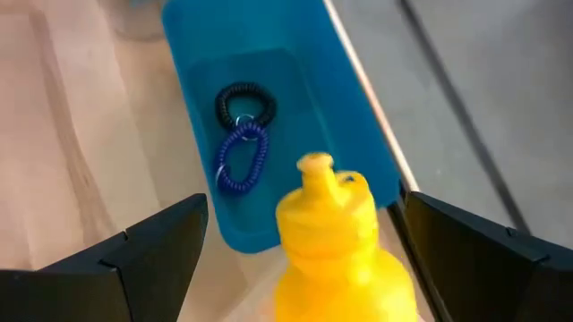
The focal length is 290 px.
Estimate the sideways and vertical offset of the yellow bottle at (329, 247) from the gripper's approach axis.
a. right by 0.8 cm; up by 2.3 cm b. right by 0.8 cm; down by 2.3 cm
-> b
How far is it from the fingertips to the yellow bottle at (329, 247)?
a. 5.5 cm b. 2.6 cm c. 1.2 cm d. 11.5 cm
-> b
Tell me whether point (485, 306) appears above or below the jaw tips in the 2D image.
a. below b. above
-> a
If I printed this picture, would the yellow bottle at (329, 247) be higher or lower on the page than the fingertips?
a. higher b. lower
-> b
